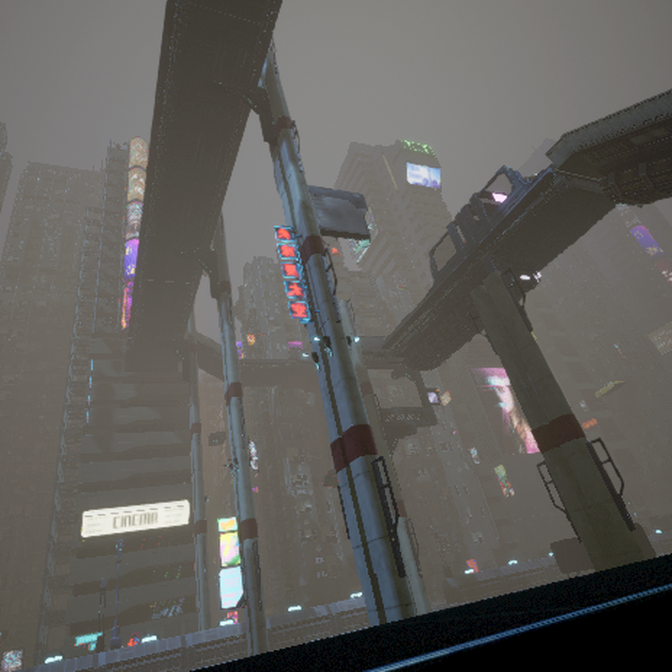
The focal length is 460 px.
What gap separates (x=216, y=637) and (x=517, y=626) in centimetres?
4268

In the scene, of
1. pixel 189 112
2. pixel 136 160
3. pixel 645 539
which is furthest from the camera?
pixel 136 160

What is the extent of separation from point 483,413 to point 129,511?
51511 mm

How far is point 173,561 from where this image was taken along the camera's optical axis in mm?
47283

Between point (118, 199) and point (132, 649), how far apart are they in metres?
57.9

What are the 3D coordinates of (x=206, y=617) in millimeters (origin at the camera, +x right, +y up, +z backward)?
(-10586, -22531, -38587)

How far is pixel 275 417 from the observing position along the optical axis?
60309 mm

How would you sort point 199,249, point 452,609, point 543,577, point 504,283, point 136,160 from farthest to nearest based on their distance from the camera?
point 136,160, point 543,577, point 199,249, point 504,283, point 452,609

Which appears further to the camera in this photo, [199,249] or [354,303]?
[354,303]

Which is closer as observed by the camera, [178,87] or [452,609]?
[452,609]

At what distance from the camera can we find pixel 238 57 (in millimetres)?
25435

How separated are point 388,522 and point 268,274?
5910 centimetres

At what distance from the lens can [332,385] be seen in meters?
18.3

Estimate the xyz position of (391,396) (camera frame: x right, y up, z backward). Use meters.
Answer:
(8.05, -8.65, -70.48)

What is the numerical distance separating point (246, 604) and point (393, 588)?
1668 centimetres

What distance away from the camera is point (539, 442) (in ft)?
74.0

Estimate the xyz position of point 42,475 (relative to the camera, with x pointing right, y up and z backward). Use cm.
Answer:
(-4472, -2106, -6941)

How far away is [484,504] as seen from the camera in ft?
221

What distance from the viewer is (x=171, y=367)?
5466 centimetres

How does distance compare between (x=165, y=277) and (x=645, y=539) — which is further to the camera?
(x=165, y=277)

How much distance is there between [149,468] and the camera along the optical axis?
50557mm

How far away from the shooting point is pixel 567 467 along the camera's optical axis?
70.9ft

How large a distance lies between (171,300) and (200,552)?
22.8m
